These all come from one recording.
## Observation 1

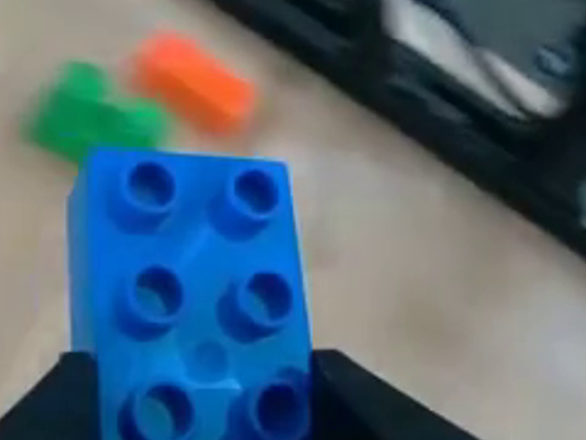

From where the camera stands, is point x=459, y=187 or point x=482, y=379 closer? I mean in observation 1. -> point x=482, y=379
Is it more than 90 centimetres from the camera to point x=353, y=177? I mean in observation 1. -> no
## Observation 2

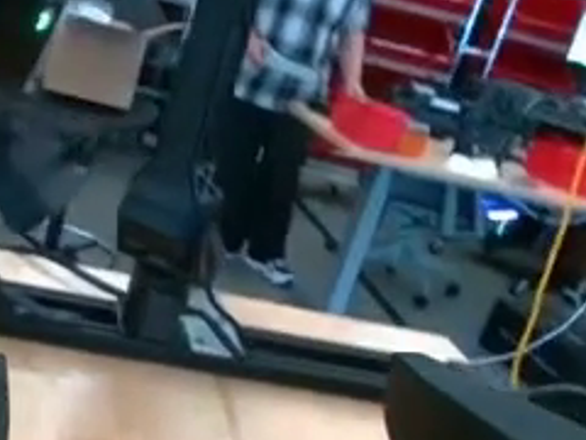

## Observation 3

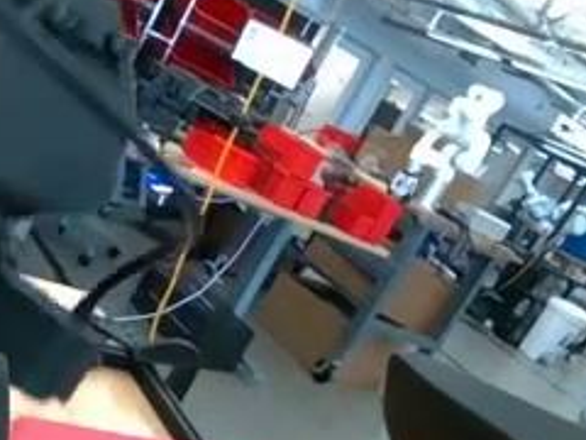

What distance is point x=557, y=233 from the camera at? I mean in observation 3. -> around 561.5 centimetres
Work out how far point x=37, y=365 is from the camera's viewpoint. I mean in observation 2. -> around 61.3 centimetres
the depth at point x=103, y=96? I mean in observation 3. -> around 26.4 centimetres
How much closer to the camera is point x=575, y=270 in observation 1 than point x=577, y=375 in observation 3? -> 498.3 centimetres
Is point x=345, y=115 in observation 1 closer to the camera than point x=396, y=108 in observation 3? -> yes
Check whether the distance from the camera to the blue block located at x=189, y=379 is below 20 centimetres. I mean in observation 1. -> yes
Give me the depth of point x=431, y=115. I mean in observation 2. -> around 283.9 centimetres
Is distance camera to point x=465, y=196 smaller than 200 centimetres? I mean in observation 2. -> no
